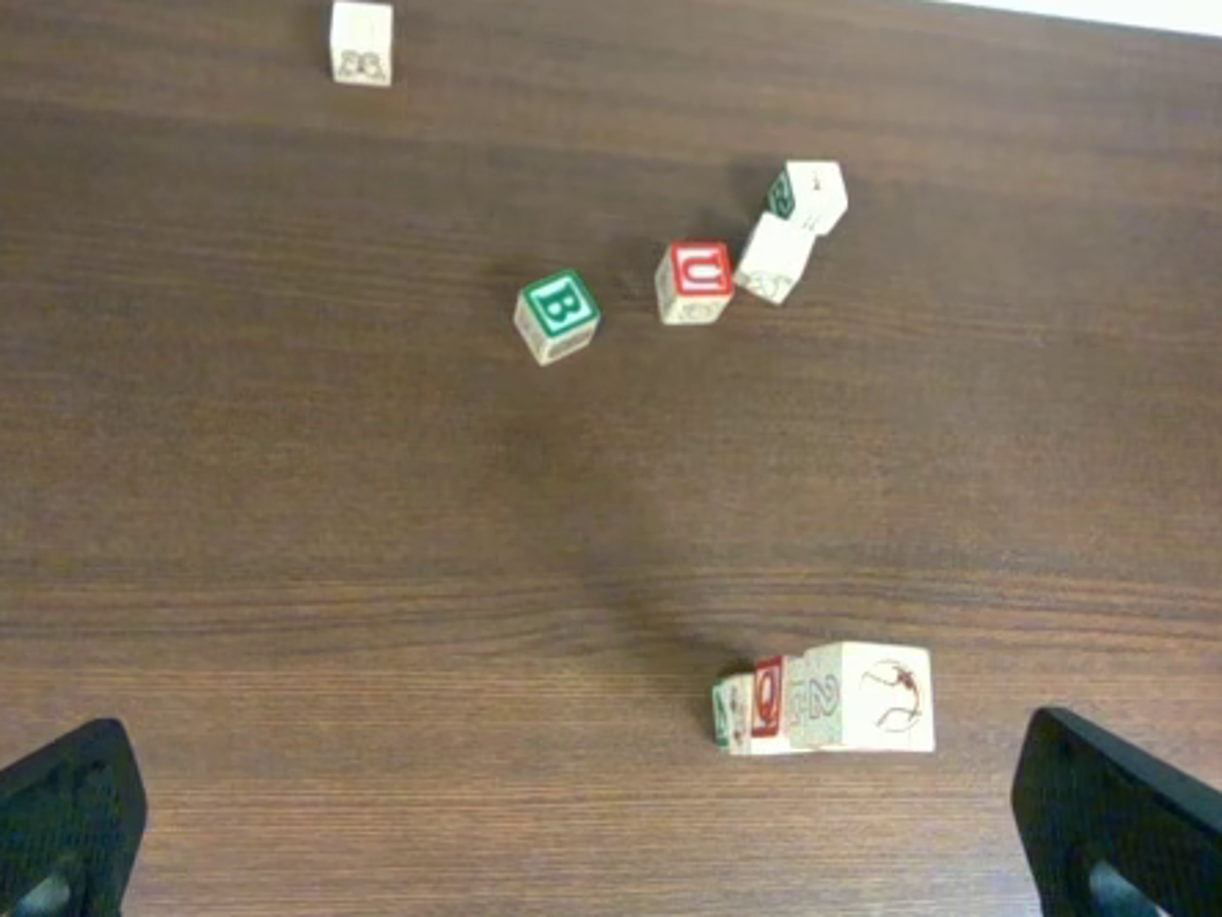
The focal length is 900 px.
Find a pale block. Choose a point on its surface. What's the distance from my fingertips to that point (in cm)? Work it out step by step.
Where the fingertips would meet: pixel (575, 764), depth ≈ 9.5 cm
Pale block: pixel (359, 37), depth ≈ 46.5 cm
Forward = object depth - fingertip depth = 46.5 - 9.5 = 37.0 cm
Right of the fingertips ≈ -11.7 cm
Down from the fingertips ≈ -24.8 cm
Straight-line distance = √(forward² + right² + down²) = √(37.0² + (-11.7)² + (-24.8)²) = 46.1 cm
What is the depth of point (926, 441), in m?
0.476
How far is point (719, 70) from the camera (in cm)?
53.9
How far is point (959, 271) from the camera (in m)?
0.519
